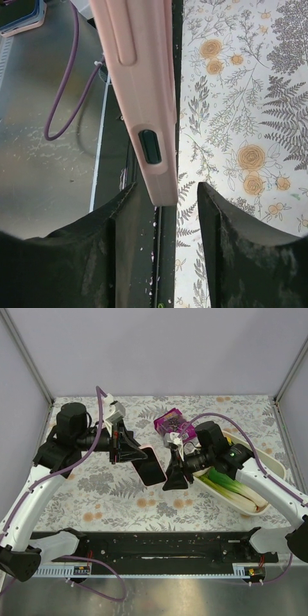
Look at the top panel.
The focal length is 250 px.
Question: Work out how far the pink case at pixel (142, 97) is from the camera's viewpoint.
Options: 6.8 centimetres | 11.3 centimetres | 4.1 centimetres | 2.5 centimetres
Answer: 6.8 centimetres

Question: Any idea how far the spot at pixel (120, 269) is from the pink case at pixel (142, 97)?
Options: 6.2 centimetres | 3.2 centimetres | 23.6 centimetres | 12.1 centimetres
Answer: 6.2 centimetres

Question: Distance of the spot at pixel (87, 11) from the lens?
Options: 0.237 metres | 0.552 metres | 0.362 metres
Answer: 0.362 metres

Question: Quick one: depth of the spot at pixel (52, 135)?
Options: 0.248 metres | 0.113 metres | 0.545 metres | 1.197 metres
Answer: 0.545 metres

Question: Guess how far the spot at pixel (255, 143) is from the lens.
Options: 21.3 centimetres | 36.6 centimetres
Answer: 36.6 centimetres

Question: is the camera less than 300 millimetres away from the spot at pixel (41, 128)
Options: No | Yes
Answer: No

